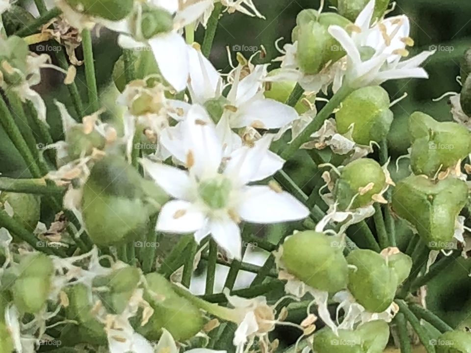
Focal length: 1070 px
**Question:** What's the camera depth reading for the white petal at [270, 206]?
**Answer:** 7.9 cm

**Question:** How far away from the viewer does the white flower at [219, 186] sit?
**Answer:** 8.0 cm

**Question:** what depth is the flower stem at [90, 70] at
**Answer:** 7.9 cm

